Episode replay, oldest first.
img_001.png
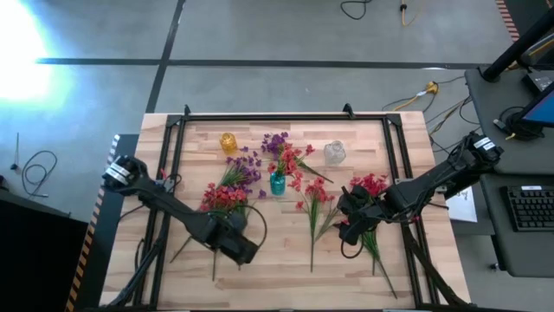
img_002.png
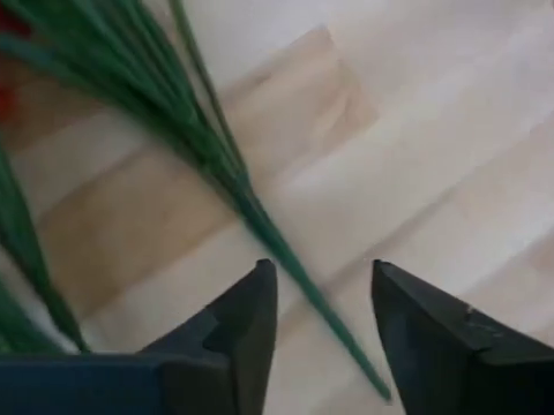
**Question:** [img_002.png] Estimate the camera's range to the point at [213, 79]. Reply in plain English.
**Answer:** 140 mm or so.

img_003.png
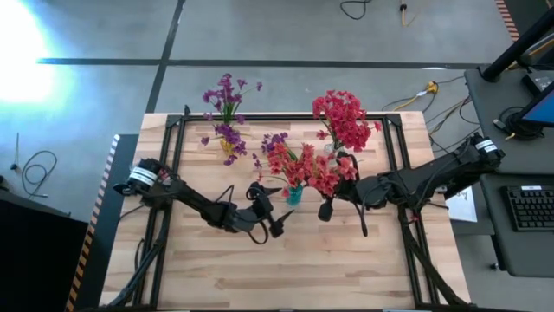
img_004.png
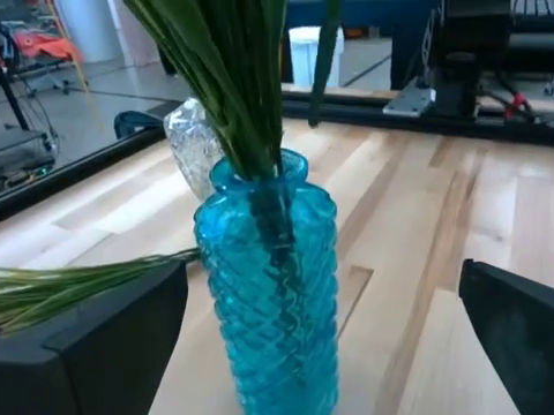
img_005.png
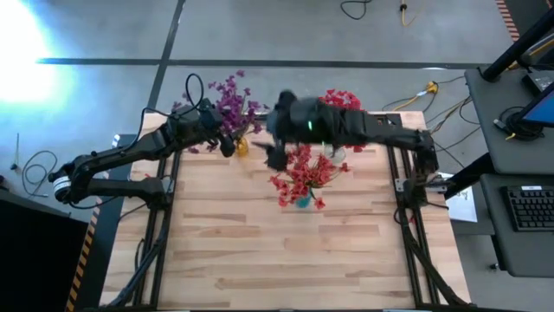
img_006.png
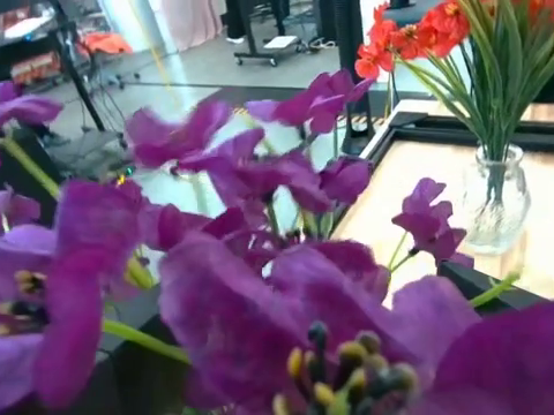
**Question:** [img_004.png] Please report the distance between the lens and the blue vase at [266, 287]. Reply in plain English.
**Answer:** Somewhere near 136 mm.

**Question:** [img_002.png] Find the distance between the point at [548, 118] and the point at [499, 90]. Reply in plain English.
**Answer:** ~29 mm

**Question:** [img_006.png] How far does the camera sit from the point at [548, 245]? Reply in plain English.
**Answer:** I'd say 428 mm.

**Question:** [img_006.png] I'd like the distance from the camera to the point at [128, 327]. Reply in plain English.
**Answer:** About 66 mm.

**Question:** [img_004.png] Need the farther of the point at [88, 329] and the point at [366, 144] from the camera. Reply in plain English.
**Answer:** The point at [366, 144], it's more distant.

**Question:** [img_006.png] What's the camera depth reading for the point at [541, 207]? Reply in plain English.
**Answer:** That's 481 mm.

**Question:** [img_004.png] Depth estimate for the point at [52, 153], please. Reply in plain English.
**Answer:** The camera is 2861 mm from the point at [52, 153].

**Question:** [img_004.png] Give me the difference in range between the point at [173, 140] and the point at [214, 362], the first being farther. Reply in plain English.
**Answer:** Around 110 mm deeper.

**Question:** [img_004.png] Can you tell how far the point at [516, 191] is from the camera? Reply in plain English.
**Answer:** It's about 341 mm away.

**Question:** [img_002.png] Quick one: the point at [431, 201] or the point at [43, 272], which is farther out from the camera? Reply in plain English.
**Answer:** I think the point at [431, 201].

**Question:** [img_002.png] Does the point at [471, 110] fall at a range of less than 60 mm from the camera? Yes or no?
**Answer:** no

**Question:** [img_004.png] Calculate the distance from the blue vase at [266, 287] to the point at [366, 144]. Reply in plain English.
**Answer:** 363 mm

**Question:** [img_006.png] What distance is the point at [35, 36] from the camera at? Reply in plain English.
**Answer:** The point at [35, 36] sits about 2523 mm away.

